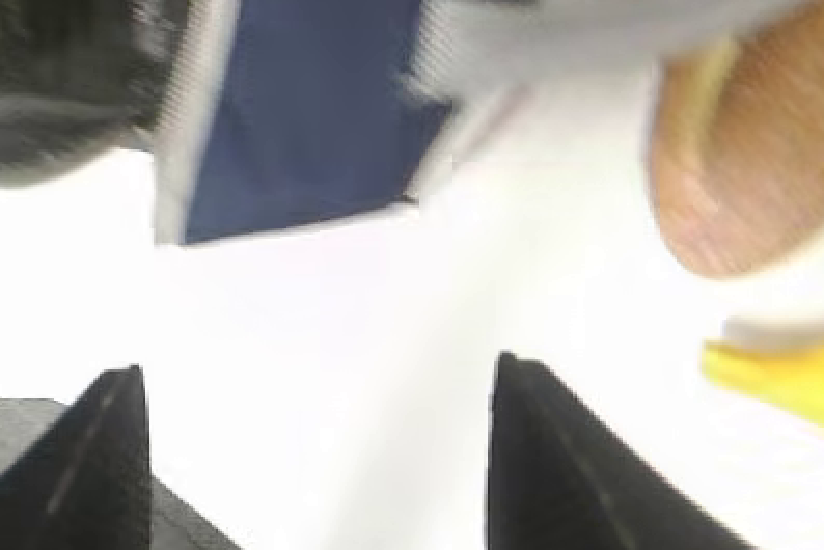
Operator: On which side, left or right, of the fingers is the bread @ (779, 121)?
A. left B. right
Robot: B
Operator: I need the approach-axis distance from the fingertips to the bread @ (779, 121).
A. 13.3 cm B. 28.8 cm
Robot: A
